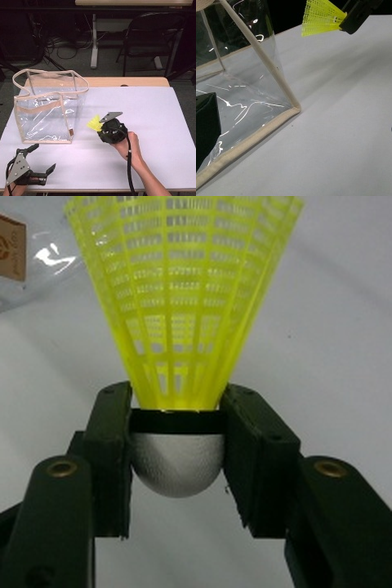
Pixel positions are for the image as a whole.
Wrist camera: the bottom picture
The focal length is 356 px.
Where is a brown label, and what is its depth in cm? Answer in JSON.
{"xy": [5, 245], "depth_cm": 17.0}
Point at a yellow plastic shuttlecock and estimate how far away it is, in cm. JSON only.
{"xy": [180, 301], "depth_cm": 8.2}
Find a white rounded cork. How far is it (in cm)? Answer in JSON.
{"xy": [177, 461], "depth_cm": 8.8}
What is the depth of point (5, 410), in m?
0.177
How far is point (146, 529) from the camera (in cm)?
15.7
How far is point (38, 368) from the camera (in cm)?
18.7
